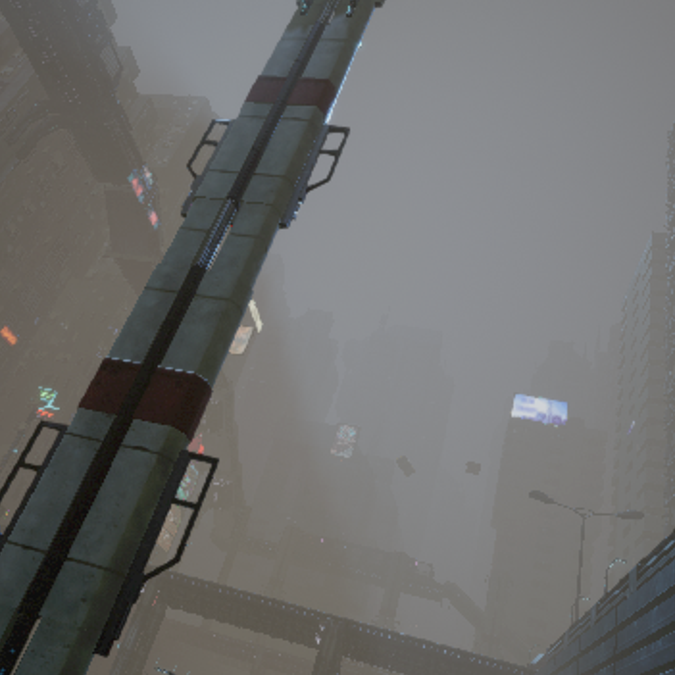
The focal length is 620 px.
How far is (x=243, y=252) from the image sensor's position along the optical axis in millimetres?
12968

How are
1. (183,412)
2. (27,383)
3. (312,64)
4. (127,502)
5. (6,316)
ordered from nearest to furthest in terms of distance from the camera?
(127,502)
(183,412)
(312,64)
(6,316)
(27,383)

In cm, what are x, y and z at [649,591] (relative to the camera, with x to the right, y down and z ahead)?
(927, 763, 1794)

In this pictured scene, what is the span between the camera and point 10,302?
57147 millimetres

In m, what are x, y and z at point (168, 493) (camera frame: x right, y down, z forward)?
(-2.87, 2.67, 10.22)

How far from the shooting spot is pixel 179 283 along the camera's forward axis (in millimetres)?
12606

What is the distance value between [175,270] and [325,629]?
114 feet

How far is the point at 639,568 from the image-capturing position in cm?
2111

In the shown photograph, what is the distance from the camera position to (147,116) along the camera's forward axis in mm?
74033

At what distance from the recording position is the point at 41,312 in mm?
63051

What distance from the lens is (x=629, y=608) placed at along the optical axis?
1949 centimetres

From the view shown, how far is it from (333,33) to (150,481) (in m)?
13.2

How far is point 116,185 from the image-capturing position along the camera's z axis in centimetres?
5709

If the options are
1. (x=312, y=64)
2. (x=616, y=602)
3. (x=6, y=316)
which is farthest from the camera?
(x=6, y=316)

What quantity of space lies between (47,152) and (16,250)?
979cm

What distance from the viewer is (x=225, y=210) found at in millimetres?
13569

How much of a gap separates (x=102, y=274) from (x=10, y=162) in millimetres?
28561

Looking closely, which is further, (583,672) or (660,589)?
(583,672)

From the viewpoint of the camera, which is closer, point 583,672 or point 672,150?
point 583,672

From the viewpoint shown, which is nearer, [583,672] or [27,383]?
[583,672]

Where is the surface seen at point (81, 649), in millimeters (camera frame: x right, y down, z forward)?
(-3796, 4640, 8752)

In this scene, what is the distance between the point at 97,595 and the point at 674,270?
73.6 m

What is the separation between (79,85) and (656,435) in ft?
238
